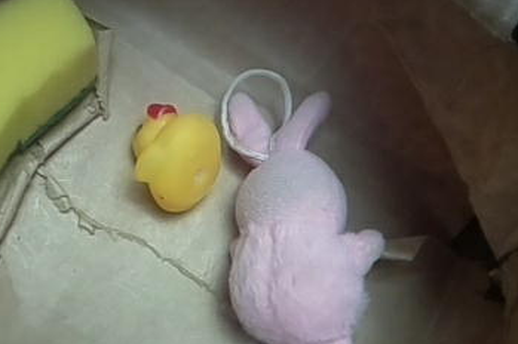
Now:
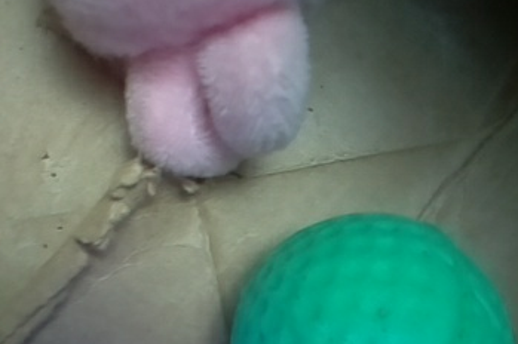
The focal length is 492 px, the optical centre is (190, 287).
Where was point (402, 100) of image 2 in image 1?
[391, 330]
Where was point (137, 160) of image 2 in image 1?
out of view
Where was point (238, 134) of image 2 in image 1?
out of view
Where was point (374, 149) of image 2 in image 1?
out of view
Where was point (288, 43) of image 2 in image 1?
out of view
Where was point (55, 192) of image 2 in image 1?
out of view
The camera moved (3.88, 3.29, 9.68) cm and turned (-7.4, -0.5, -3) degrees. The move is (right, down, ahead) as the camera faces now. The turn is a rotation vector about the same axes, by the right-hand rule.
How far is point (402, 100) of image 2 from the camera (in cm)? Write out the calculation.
In image 1: (391, 330)
Lens distortion: too large to triangulate
Depth ~ 9.3 cm
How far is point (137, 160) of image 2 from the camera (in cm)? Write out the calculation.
In image 1: out of view, so can't triangulate
Depth ~ 7.8 cm
